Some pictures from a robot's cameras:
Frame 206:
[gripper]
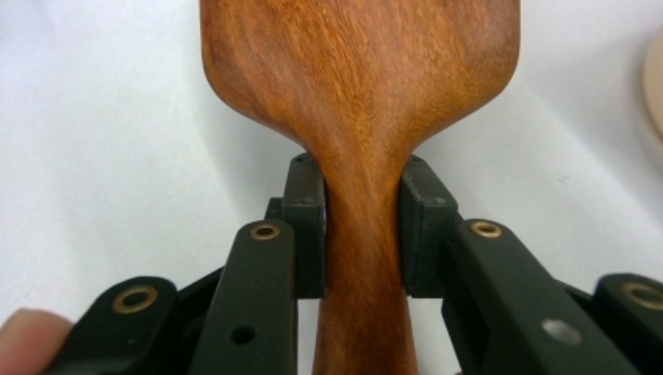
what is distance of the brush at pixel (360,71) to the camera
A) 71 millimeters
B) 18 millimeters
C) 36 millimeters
A) 71 millimeters
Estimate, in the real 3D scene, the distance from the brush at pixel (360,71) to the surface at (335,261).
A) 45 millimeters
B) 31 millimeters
A) 45 millimeters
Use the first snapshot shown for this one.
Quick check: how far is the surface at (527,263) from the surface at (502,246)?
6 millimeters
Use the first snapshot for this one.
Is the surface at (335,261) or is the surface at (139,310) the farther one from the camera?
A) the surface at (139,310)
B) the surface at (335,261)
B) the surface at (335,261)
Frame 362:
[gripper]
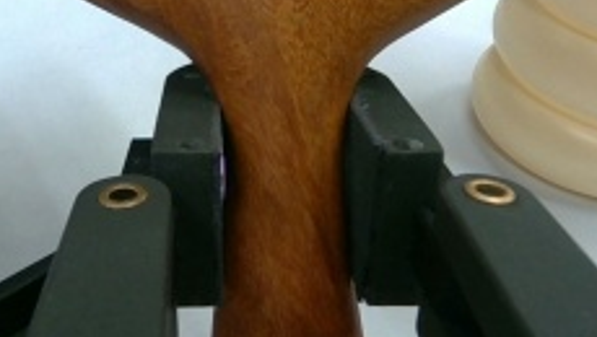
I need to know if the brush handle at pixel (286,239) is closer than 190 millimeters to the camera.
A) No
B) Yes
B) Yes
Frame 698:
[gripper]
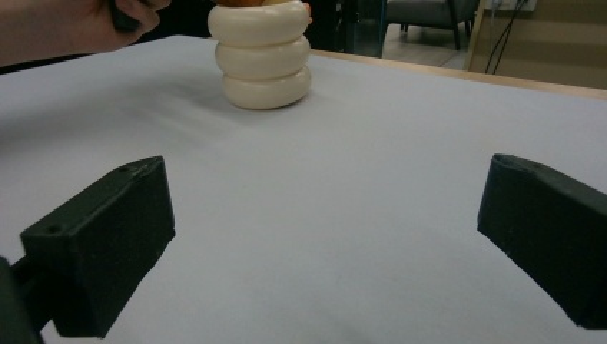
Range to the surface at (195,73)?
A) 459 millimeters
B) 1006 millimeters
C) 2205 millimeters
A) 459 millimeters
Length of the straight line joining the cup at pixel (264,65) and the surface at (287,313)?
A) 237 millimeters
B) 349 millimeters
A) 237 millimeters
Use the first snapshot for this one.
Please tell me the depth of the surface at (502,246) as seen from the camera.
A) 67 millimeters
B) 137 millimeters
A) 67 millimeters
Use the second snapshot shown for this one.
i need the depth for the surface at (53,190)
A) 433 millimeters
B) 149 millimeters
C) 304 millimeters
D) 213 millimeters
D) 213 millimeters
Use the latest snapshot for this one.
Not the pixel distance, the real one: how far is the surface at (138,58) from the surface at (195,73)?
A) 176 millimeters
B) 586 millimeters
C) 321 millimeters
A) 176 millimeters
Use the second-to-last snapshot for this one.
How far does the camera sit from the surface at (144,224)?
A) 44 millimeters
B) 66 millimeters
B) 66 millimeters
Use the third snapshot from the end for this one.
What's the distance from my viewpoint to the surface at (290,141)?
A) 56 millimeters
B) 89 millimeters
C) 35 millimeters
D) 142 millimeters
D) 142 millimeters
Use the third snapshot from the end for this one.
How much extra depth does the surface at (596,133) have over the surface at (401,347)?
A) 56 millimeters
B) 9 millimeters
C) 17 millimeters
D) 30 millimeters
A) 56 millimeters
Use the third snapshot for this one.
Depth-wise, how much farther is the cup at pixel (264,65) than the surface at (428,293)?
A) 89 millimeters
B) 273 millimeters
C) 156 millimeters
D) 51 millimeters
C) 156 millimeters
